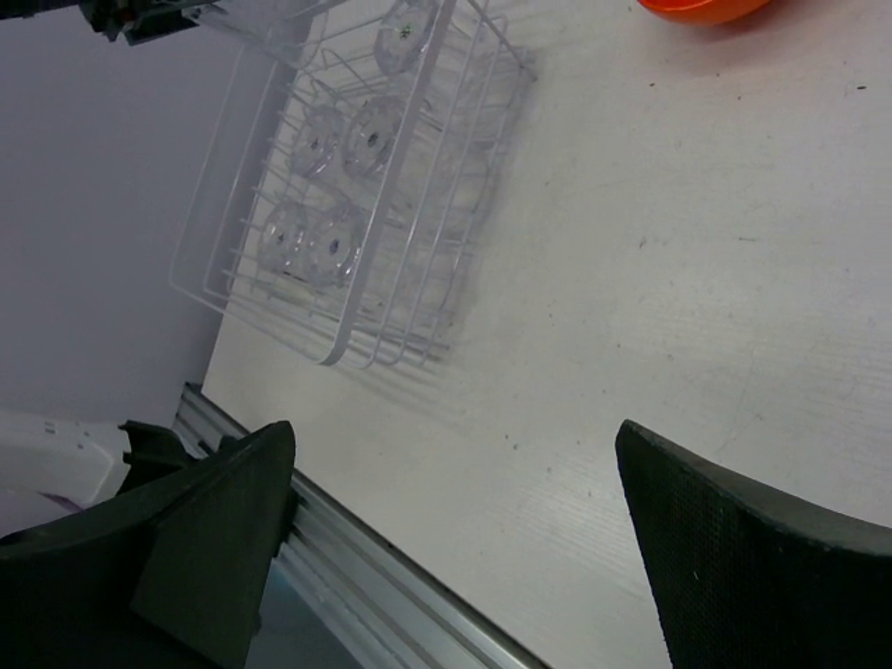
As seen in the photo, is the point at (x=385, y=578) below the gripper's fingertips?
Yes.
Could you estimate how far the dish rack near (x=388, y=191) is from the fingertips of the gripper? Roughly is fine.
About 247 millimeters.
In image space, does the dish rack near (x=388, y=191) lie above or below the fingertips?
Above.
